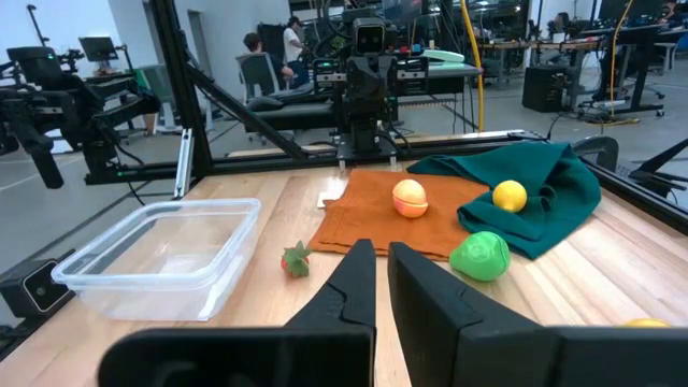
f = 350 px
Operator: Sweeping your eyes across this photo in one direction, from which side, left or right, should you start so that the yellow fruit seen at x=510, y=197 is seen before the strawberry seen at x=295, y=262?
Robot: Right.
Operator: To crop the yellow fruit seen at x=510, y=197 out of the photo while keeping the strawberry seen at x=295, y=262, which edge should you trim from: bottom or top?
Robot: Top.
Operator: If a robot wrongly reported which side of the strawberry seen at x=295, y=262 the green fruit seen at x=481, y=258 is on, what did it report, right or left?
Robot: Left.
Operator: If the gripper's shell got scuffed by the yellow fruit seen at x=510, y=197, which side, left or right in the camera's view, would the scuff most likely be on?
Robot: Right.
Operator: If you counted objects on each side of the photo's vertical midline, which side's count, left or right, would include the green fruit seen at x=481, y=258?
Robot: Right.
